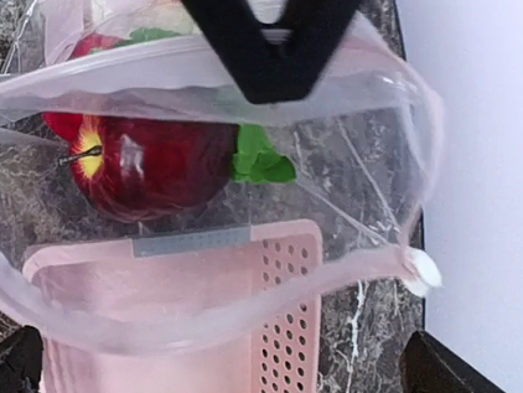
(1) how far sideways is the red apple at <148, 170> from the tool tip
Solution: 34 millimeters left.
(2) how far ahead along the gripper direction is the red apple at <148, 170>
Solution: 106 millimeters.
